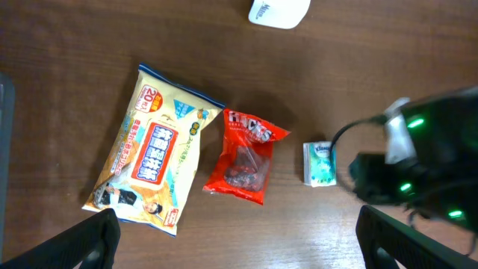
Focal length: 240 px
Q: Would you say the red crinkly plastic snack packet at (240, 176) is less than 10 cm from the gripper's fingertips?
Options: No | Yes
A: No
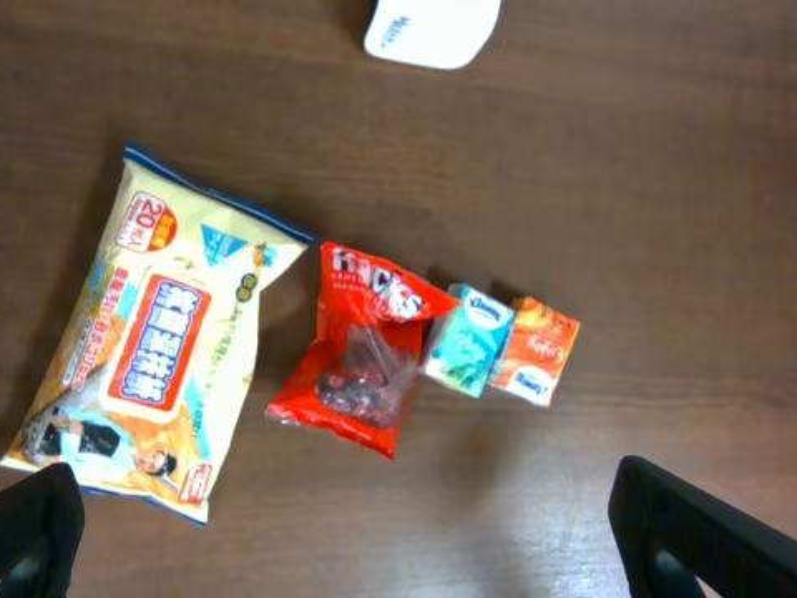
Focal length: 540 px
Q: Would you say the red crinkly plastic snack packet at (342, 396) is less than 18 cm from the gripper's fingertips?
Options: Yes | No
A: No
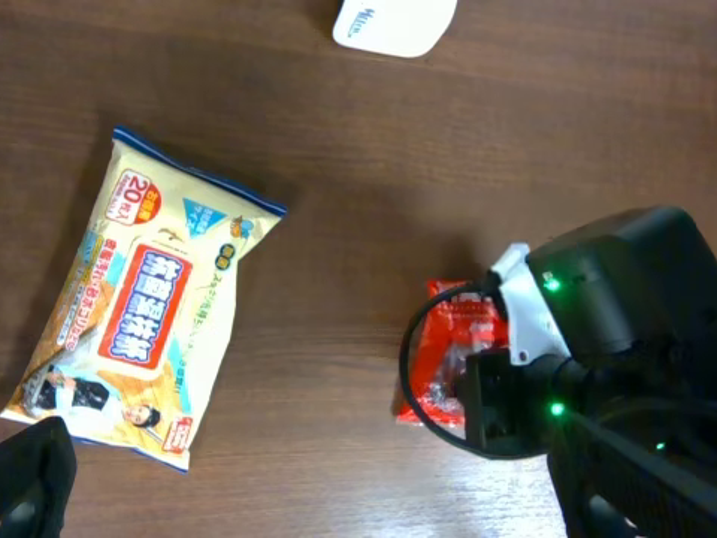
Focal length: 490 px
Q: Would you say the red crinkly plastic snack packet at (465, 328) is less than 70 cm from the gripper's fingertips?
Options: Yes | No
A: Yes
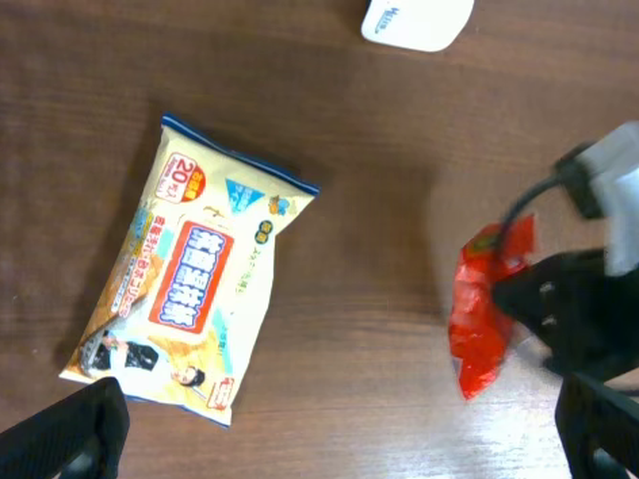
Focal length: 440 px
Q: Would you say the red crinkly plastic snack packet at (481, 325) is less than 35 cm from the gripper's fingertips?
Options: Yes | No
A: Yes
